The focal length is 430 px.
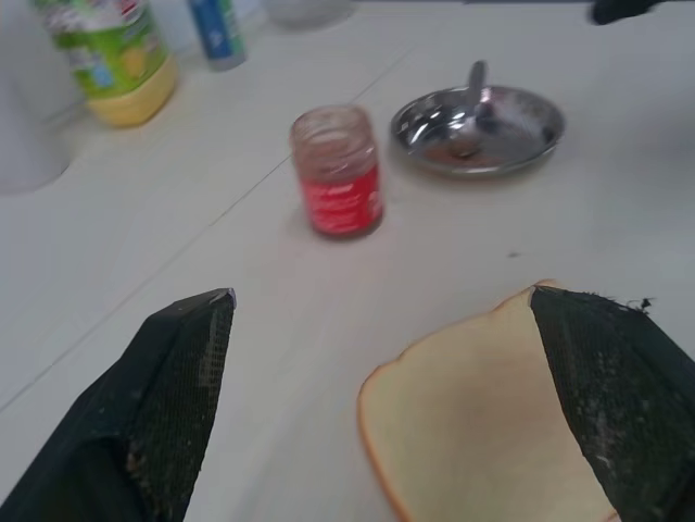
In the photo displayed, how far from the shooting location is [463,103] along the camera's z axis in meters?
0.400

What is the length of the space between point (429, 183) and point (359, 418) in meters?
0.209

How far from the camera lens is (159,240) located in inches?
13.59

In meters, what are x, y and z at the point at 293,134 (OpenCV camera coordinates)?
(-0.034, -0.083, 0.272)

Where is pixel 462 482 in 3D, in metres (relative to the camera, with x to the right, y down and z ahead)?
(0.050, 0.094, 0.185)

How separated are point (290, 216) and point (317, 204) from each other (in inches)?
2.37

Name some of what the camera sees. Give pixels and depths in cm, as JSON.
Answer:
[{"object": "spoon", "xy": [475, 87], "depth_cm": 39.5}]

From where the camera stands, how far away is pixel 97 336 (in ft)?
0.924

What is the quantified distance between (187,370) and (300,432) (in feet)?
0.523

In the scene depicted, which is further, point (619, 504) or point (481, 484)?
point (481, 484)

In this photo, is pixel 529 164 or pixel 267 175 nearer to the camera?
pixel 529 164

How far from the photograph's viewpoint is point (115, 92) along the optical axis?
481mm

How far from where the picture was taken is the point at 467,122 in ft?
1.302

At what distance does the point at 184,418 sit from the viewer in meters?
0.071

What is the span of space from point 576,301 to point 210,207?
333 millimetres

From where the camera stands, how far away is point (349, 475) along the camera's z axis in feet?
0.658

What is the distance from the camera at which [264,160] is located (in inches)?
16.17

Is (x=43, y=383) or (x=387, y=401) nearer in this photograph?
(x=387, y=401)
